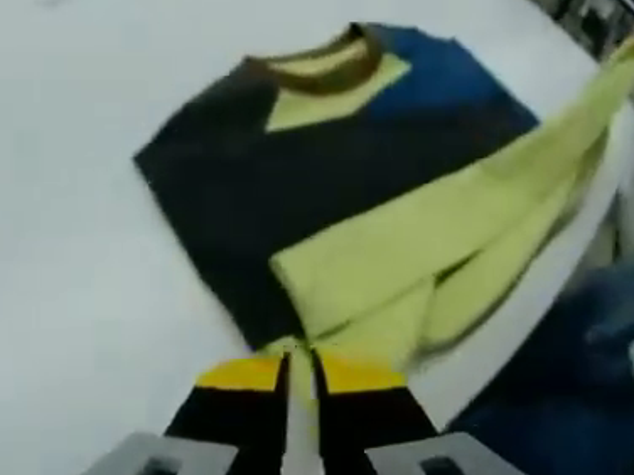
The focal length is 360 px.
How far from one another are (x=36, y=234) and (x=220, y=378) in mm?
187

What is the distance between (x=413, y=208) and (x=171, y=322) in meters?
0.166

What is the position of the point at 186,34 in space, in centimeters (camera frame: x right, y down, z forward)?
(-12.0, -18.5, 27.5)

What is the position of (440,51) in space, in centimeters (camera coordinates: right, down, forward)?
(13.1, -18.8, 31.7)

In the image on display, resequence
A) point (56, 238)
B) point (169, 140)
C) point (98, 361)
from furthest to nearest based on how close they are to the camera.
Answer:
point (169, 140) > point (56, 238) > point (98, 361)

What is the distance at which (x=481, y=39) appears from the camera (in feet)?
1.163

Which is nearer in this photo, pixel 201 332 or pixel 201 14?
pixel 201 332

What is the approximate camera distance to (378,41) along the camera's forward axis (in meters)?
0.299

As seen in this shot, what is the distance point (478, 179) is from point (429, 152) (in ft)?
0.142

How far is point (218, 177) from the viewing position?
0.725 ft

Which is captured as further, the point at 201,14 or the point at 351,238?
the point at 201,14

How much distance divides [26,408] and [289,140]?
25.3 centimetres

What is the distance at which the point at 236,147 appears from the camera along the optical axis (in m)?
0.232

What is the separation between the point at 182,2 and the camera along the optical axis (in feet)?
0.969

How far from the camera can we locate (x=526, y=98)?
32.4 centimetres

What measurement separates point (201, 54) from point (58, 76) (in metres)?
0.139

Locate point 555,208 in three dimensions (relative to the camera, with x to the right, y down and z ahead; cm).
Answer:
(19.7, -1.9, 24.7)

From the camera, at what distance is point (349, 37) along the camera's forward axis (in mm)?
300

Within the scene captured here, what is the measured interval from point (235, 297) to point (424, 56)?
283mm

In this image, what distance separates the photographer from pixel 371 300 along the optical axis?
0.630ft

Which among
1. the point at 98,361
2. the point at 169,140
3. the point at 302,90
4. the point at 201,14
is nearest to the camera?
the point at 98,361

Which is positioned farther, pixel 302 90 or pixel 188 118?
pixel 302 90

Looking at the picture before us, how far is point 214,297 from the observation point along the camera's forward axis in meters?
0.194
